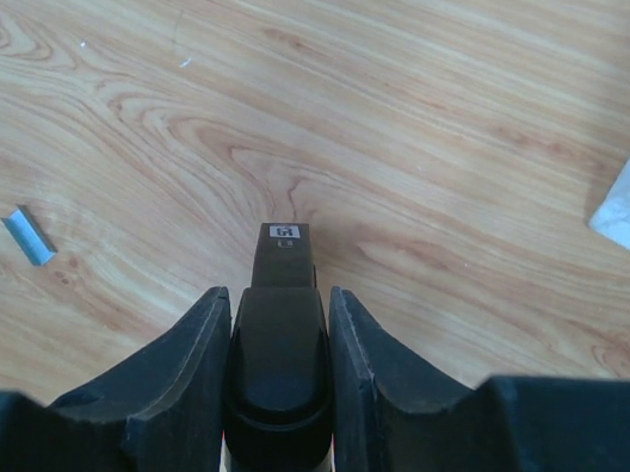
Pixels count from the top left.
The spot at (70, 230) appears at a camera distance of 281 mm.
Ranking the spot at (156, 457) and the spot at (51, 0) by depth, the farther comes out as the spot at (51, 0).
The vector from the spot at (283, 423) to the spot at (217, 275) has a length of 167 mm.
The photo places the spot at (425, 97) at a depth of 273 mm.
The camera sees the spot at (313, 192) at a depth of 273 mm.
Comparing the spot at (217, 275) with the spot at (283, 423), the object at greater depth is the spot at (217, 275).
The 3D distance between the spot at (70, 230) and the spot at (51, 0) comes to 139 mm.
